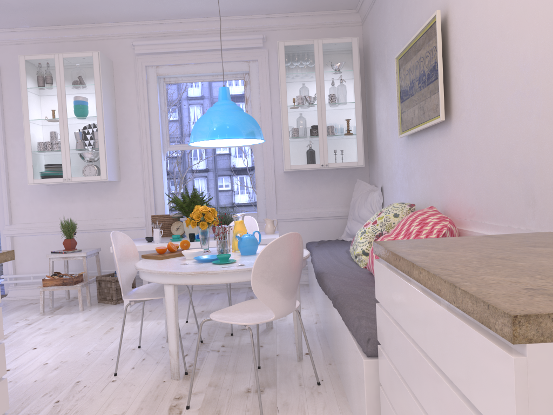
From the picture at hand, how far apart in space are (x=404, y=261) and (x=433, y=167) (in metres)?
1.97

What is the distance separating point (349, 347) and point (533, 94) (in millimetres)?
1318

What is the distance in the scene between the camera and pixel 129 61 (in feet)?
17.1

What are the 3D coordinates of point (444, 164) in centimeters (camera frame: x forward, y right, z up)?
(293, 103, 26)

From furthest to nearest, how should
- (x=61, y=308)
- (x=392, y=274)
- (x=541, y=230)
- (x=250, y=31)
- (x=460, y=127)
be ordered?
(x=250, y=31)
(x=61, y=308)
(x=460, y=127)
(x=541, y=230)
(x=392, y=274)

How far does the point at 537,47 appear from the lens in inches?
73.2

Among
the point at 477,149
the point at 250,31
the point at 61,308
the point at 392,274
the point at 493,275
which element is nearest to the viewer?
the point at 493,275

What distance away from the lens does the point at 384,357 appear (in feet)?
5.49

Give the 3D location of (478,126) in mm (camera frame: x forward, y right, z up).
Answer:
(2421, 1023, 408)

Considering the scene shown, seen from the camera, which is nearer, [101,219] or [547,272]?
[547,272]

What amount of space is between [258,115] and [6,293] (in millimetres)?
3452

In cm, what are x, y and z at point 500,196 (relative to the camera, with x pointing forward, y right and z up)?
(223, 104, 5)

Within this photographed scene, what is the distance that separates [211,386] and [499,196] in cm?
177

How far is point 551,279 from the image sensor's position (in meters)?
0.96

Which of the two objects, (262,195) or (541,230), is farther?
(262,195)

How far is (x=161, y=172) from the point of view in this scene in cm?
531

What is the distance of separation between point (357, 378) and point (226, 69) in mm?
4058

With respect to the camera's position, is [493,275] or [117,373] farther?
[117,373]

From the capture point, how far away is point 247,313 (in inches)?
96.2

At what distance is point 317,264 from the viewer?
3.56 m

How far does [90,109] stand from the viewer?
15.9 ft

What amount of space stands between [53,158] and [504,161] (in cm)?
427

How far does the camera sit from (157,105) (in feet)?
17.3
